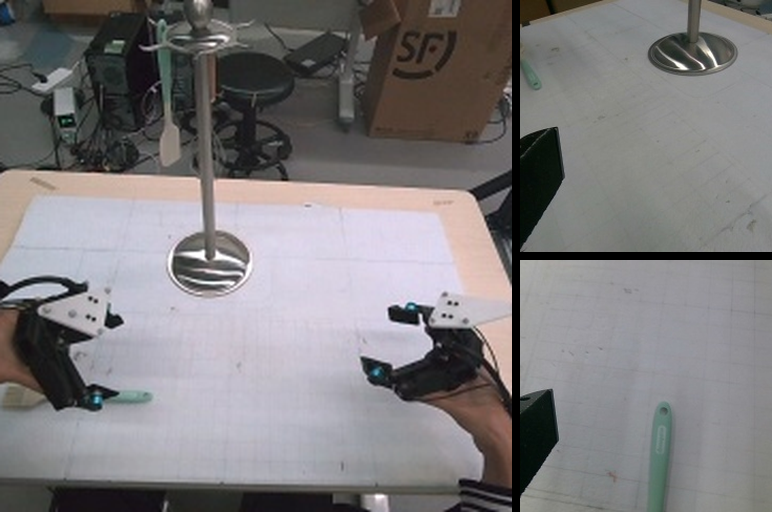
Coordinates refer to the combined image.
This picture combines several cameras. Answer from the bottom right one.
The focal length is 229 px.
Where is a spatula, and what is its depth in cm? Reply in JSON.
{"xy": [659, 457], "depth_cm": 19.4}
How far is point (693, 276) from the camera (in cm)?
25.1
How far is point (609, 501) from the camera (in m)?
0.189
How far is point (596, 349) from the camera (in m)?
0.230
